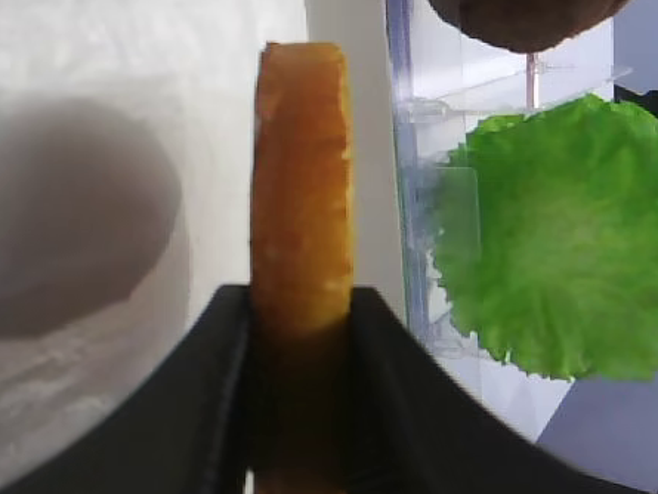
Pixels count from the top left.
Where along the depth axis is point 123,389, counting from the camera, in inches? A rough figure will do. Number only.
8
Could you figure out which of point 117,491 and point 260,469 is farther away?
point 260,469
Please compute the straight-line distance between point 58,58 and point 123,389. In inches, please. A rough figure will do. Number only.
3
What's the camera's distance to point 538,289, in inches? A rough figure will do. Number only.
12
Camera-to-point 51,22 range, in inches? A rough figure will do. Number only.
6
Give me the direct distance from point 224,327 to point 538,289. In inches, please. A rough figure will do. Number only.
9
